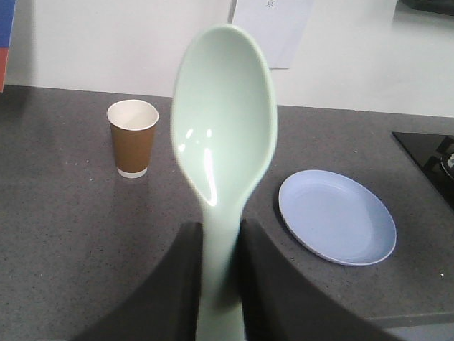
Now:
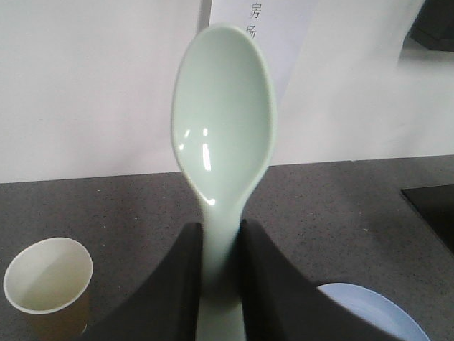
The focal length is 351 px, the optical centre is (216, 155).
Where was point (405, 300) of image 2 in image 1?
[377, 194]
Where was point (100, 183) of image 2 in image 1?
[157, 99]
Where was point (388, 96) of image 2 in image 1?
[385, 53]
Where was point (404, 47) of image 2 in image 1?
[397, 8]
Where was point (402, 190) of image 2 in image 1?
[393, 133]
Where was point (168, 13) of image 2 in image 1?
out of view
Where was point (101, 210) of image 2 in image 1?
hidden
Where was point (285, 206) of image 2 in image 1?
[293, 130]
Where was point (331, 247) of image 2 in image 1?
[325, 158]
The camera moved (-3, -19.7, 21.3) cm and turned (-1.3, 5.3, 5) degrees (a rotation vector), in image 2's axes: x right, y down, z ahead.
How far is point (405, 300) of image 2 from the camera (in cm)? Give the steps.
Same point in image 1: (377, 194)
Lens distortion: small
With the camera's turn undone = (377, 194) rotated by (1.3, -5.3, -5) degrees = (341, 172)
Shift in y = 172 - 300 = -128 px
Pixels from centre = 172 - 155 = 17 px
Depth = (focal length * move down - pixels from centre * move ahead) / shift = (351 * (-19.7) - 17 * 21.3) / (-128) = (-6914.7 - 362.1) / (-128) = -7276.8 / (-128) = 56.9 cm
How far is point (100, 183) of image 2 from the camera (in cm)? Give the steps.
Same point in image 1: (157, 99)
Lens distortion: small
With the camera's turn undone = (157, 99) rotated by (1.3, -5.3, -5) degrees = (118, 96)
Shift in y = 96 - 183 = -87 px
Pixels from centre = 96 - 155 = -59 px
Depth = (focal length * move down - pixels from centre * move ahead) / shift = (351 * (-19.7) - (-59) * 21.3) / (-87) = (-6914.7 - (-1256.7)) / (-87) = -5658 / (-87) = 65.0 cm
